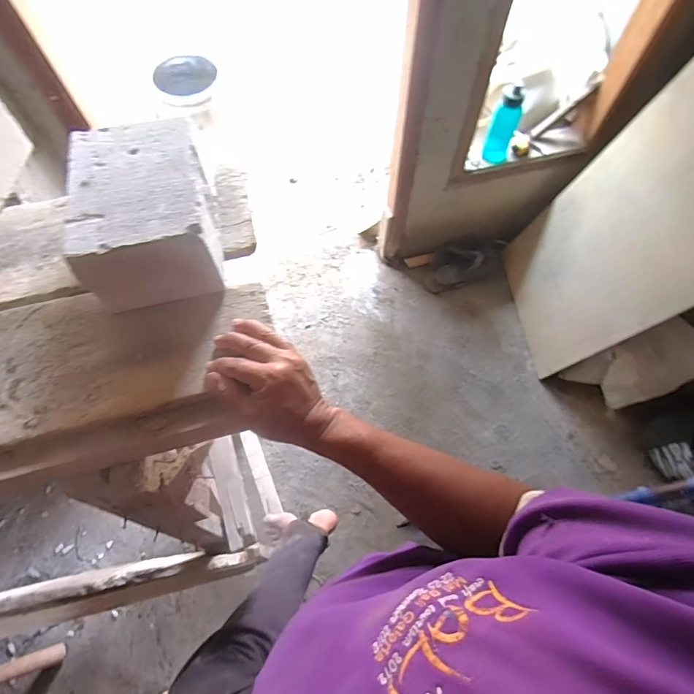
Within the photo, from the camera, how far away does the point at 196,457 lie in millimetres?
513

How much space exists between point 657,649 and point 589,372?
4.807ft

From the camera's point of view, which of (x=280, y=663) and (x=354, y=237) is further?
(x=354, y=237)

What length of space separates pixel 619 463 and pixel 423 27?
1427mm

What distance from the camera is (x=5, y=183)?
0.541 metres

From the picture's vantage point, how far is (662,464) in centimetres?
127.3

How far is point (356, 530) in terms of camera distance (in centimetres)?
132.6

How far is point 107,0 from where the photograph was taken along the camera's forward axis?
1.348 m

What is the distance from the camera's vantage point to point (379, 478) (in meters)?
0.425

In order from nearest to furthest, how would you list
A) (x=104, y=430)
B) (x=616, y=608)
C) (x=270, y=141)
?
1. (x=616, y=608)
2. (x=104, y=430)
3. (x=270, y=141)

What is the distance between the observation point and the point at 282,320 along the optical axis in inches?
64.02

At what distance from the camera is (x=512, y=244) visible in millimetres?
1595

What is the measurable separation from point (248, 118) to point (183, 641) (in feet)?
6.123

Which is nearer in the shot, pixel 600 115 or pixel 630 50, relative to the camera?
pixel 630 50

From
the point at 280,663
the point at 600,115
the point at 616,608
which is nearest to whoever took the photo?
the point at 616,608

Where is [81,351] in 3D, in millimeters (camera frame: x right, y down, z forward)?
(-294, 5, 452)

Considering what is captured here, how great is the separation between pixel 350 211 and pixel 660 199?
112.6 cm

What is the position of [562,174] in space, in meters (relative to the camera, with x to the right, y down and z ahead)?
(0.744, -0.596, 1.407)

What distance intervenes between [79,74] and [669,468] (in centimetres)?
233.7

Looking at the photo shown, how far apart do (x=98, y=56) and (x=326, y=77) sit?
0.812 m

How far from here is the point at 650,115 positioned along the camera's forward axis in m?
1.184

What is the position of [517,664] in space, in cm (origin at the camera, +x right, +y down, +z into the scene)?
(7.8, 14.5, 18.7)

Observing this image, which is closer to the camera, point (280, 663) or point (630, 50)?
point (280, 663)
